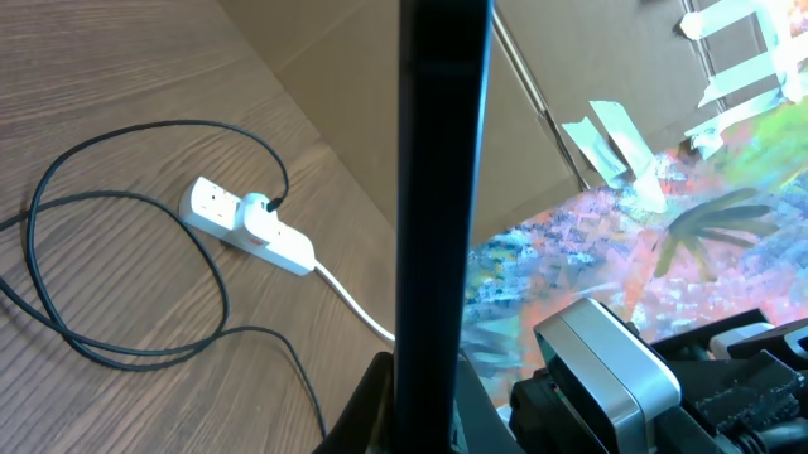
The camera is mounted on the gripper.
<question>Is the white plastic socket @ (229, 216)'s width bigger than 30 mm?</question>
<answer>Yes</answer>
<question>How far is the white plastic socket @ (229, 216) from where the picture was taken? (in mm) A rough figure will do.</question>
<answer>Relative to the camera, the white plastic socket @ (229, 216) sits at a depth of 506 mm.</answer>
